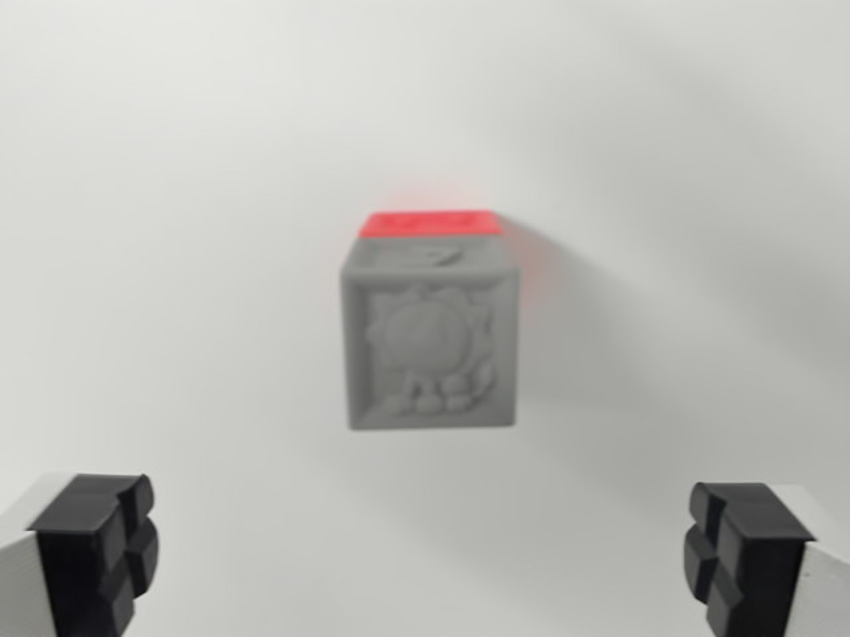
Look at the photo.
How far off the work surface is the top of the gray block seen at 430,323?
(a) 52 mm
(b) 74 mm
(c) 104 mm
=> (c)
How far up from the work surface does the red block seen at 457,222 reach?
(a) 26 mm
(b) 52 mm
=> (b)
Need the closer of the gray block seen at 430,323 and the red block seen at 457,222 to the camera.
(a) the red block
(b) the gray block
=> (b)
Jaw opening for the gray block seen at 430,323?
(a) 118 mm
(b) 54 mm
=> (b)
